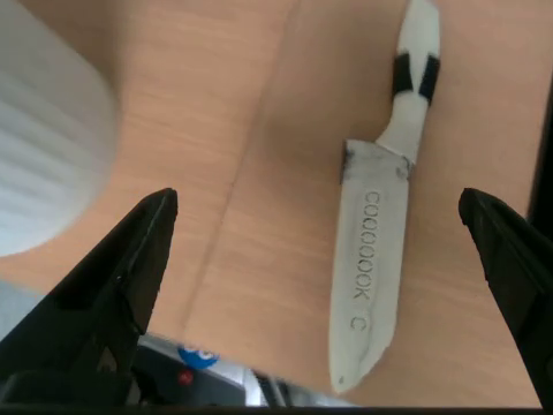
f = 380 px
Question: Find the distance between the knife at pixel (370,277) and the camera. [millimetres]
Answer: Approximately 236 millimetres.

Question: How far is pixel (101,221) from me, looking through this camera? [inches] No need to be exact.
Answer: Close to 11 inches.

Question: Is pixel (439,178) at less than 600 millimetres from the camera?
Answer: yep

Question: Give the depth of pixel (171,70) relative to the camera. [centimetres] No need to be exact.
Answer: Its depth is about 30 centimetres.

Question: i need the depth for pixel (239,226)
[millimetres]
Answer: Somewhere near 265 millimetres.

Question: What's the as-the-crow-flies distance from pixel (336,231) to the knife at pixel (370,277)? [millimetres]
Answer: 39 millimetres or so.

